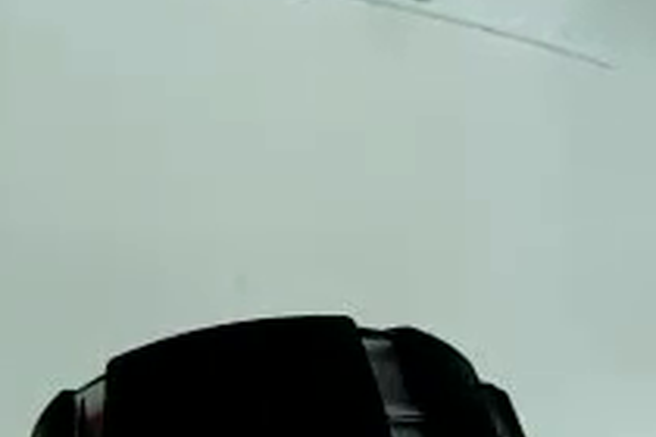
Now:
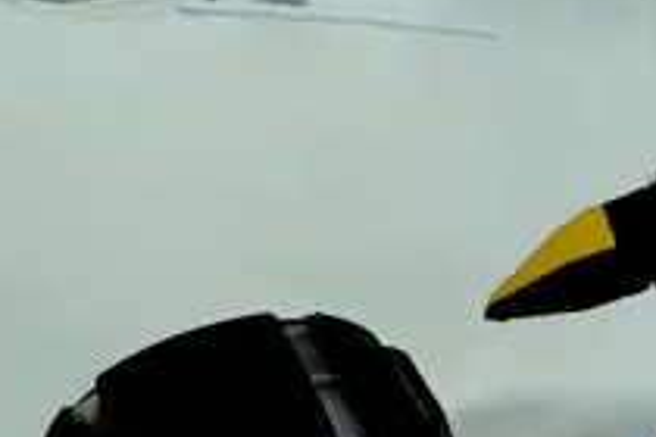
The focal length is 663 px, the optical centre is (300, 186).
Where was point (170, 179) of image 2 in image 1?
[257, 152]
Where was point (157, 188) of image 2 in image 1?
[242, 159]
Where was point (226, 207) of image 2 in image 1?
[313, 192]
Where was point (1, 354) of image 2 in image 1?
[32, 307]
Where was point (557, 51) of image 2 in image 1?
out of view
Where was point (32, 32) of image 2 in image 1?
out of view
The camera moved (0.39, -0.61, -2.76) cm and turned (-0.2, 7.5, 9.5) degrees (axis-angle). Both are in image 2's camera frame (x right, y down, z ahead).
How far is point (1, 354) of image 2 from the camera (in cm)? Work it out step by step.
In image 1: (32, 307)
Lens distortion: too large to triangulate
Estimated depth ≈ 19.8 cm
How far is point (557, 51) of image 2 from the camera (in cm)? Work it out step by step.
In image 1: out of view, so can't triangulate
Estimated depth ≈ 62.7 cm
